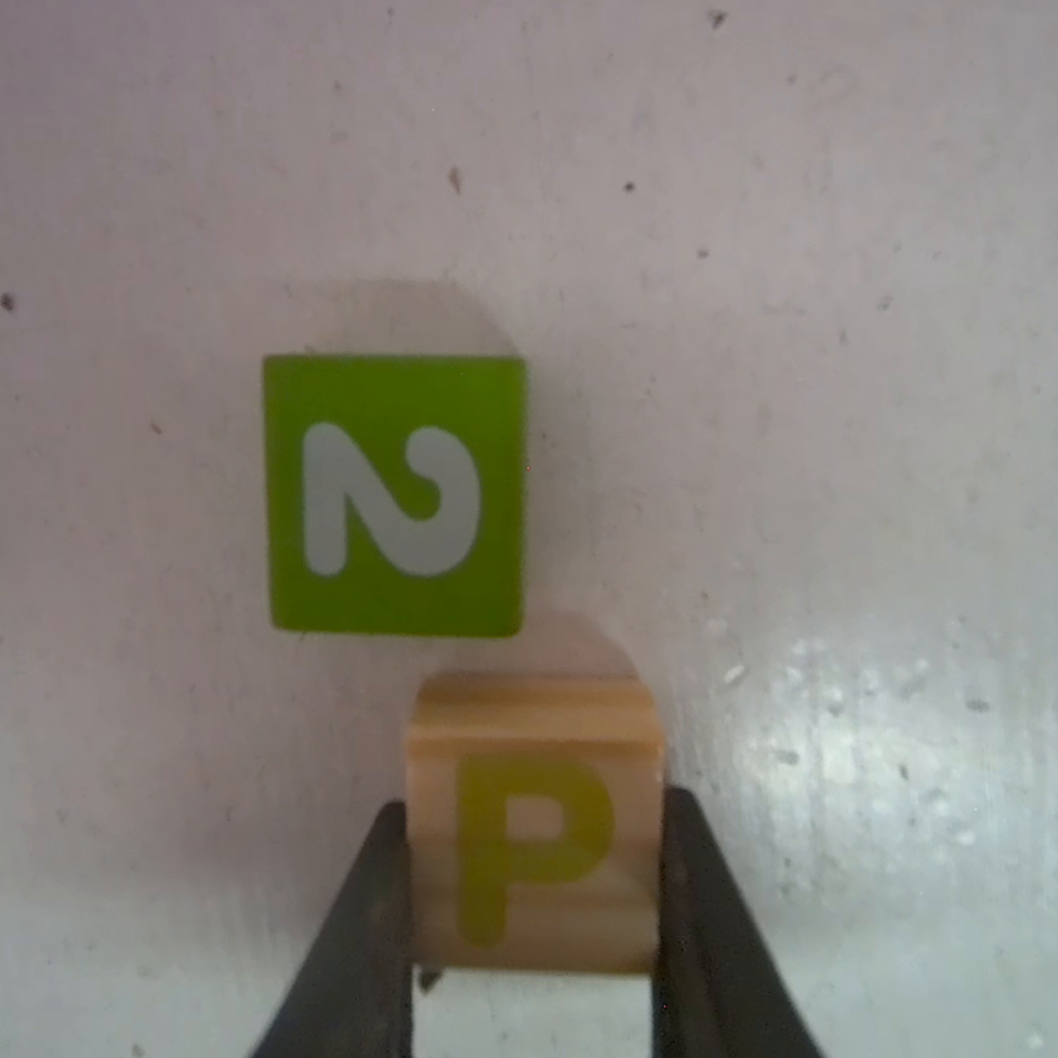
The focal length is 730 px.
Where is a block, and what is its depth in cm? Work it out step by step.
Location: (534, 754)
Edge pixels: (407, 819), (661, 827)
Size in pixels = sqrt((661 - 407)^2 + (827 - 819)^2) = 254 px
Physical size ≈ 2.9 cm
Depth = focal length * physical size / size in pixels = 730 * 2.9 / 254 = 8.3 cm
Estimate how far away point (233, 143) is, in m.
0.092
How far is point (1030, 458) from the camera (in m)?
0.090
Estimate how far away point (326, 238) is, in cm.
9.3
